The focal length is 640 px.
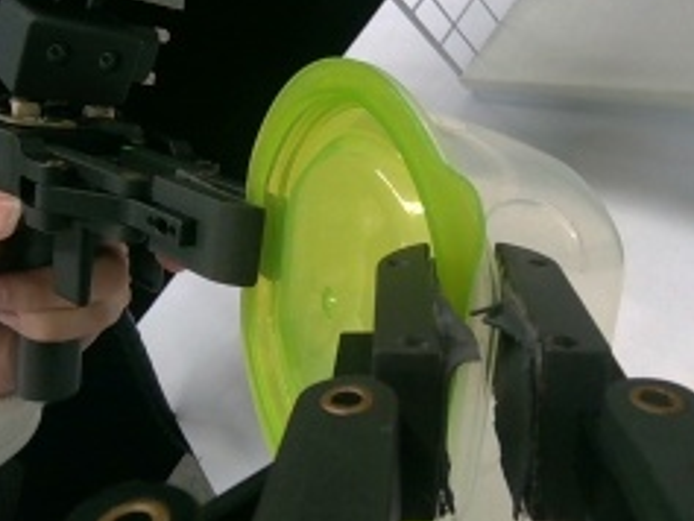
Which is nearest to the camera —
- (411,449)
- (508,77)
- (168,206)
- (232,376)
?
(411,449)

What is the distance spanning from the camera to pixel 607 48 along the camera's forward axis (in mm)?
289

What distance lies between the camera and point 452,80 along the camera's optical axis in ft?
1.316

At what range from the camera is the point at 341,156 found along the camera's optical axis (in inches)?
5.95

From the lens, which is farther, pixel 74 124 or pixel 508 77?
pixel 508 77

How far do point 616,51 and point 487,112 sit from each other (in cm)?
8.6

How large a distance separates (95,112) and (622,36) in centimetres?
23.0

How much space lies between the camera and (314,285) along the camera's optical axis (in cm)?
16.8

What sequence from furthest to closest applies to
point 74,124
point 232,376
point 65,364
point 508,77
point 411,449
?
point 232,376 → point 508,77 → point 65,364 → point 74,124 → point 411,449

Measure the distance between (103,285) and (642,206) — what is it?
0.217m

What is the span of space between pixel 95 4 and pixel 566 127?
0.209 meters

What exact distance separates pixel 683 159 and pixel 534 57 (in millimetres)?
114

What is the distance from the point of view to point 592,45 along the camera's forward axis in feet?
0.979

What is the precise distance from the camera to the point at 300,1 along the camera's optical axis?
45.00 inches

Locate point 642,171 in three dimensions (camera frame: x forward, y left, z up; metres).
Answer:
(0.255, -0.124, 0.037)

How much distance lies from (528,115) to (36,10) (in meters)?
0.227

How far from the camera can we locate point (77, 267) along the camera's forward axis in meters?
0.222

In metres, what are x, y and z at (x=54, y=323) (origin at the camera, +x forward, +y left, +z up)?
(0.257, 0.112, -0.024)

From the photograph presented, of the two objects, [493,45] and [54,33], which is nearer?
[54,33]

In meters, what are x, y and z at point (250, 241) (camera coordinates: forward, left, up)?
(0.199, 0.029, 0.006)

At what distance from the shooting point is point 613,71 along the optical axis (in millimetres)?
278

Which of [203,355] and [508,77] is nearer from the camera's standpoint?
[508,77]

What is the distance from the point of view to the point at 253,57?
3.743 feet
